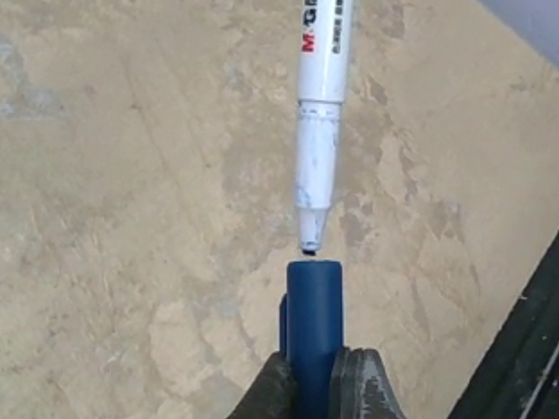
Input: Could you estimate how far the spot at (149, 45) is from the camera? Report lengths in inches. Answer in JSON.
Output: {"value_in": 16.9}
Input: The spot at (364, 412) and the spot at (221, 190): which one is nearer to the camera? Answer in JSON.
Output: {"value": "spot at (364, 412)"}
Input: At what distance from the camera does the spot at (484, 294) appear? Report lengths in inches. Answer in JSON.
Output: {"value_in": 16.4}
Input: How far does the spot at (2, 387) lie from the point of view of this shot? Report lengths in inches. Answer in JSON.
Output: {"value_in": 11.7}
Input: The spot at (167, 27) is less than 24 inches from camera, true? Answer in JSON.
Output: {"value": true}
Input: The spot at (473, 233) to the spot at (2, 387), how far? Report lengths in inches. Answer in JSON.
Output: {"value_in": 10.4}
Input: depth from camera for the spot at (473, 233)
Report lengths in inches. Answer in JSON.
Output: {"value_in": 17.4}
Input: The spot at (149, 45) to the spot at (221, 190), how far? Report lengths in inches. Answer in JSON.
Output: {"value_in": 3.8}
